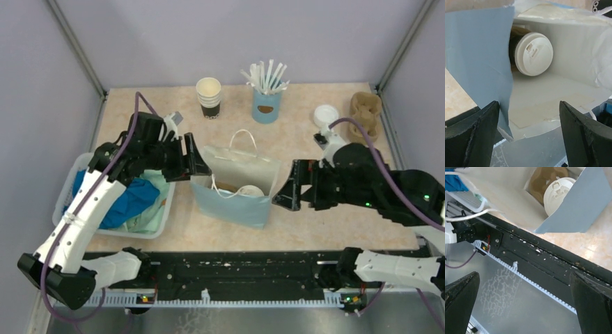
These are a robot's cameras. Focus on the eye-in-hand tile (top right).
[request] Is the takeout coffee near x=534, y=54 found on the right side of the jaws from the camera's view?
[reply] Yes
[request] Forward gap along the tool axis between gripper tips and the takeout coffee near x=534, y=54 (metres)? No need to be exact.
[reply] 0.16 metres
